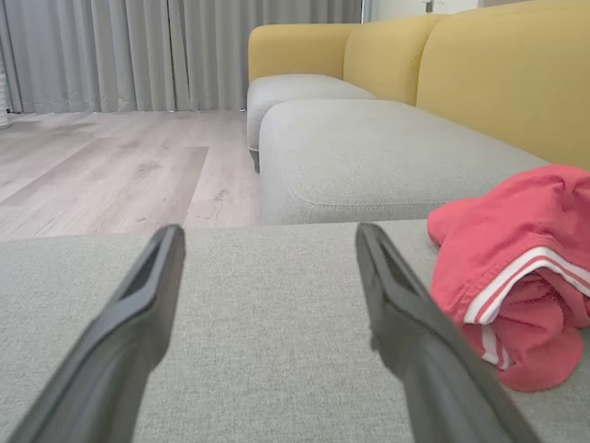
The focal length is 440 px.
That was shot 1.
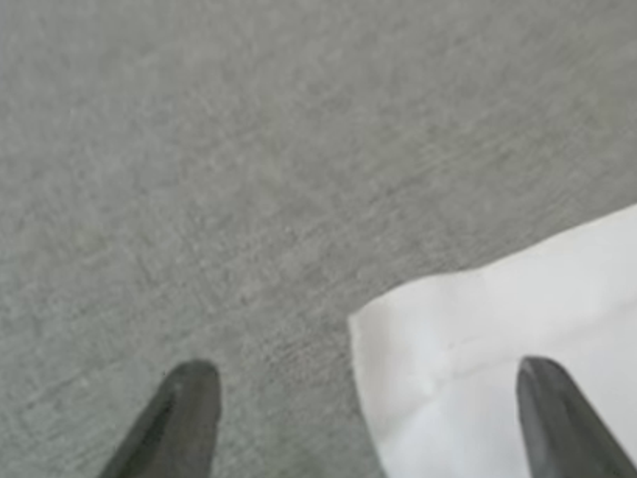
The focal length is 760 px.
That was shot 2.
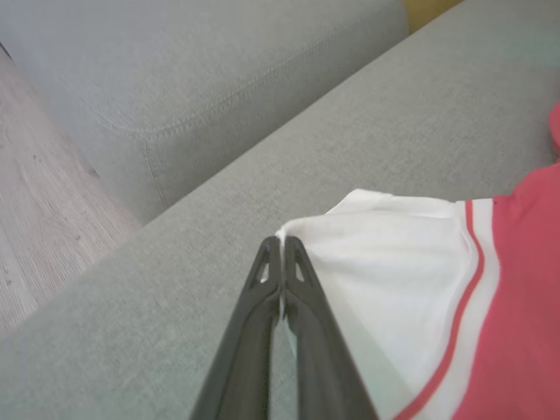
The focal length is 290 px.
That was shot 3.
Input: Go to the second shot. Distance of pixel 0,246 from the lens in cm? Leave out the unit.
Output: 14.2
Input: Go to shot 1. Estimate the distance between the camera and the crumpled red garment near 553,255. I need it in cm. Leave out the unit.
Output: 26.0
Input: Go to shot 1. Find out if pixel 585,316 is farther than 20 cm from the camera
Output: Yes.
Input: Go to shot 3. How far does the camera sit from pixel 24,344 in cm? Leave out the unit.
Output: 17.0
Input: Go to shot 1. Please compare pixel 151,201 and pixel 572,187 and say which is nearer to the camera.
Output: pixel 572,187
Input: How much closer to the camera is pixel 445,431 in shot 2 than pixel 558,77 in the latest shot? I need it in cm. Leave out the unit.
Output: 13.8
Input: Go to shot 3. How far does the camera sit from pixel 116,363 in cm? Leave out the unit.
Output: 15.1
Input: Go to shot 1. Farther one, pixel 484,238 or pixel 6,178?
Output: pixel 6,178
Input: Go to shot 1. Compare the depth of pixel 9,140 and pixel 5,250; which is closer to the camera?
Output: pixel 5,250
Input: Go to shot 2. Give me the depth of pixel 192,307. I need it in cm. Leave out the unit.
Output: 13.3
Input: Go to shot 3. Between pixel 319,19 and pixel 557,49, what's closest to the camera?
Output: pixel 557,49
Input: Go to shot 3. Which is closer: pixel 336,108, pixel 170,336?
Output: pixel 170,336
